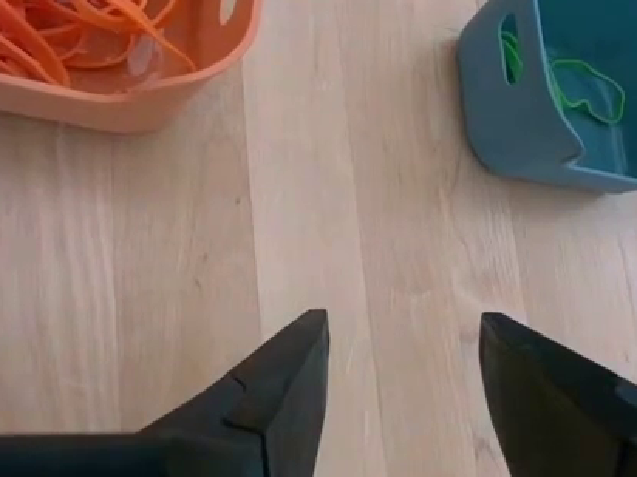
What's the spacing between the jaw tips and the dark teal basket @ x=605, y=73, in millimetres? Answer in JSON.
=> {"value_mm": 288}
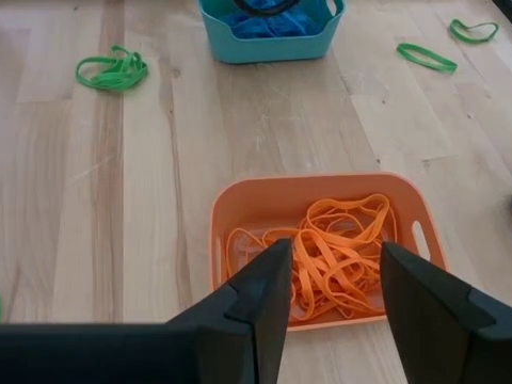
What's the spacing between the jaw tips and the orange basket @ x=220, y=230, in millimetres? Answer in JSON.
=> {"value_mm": 149}
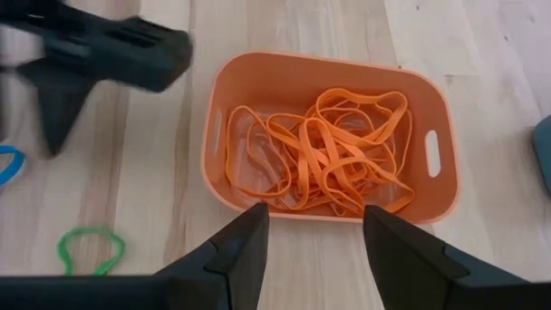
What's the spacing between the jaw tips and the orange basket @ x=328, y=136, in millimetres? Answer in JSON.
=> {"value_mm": 100}
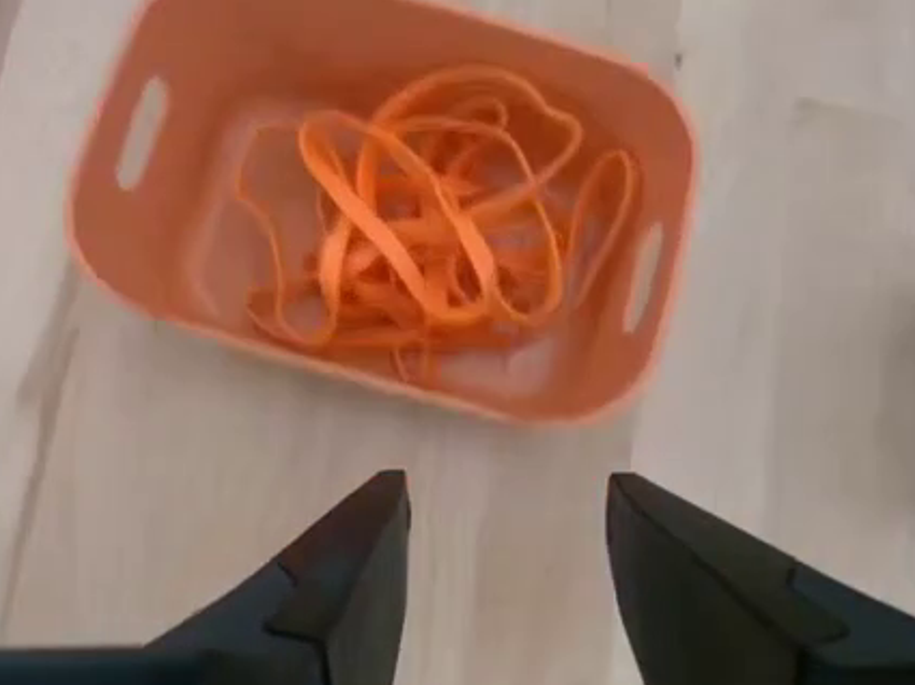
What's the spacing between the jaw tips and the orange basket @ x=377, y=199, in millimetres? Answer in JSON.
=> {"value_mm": 133}
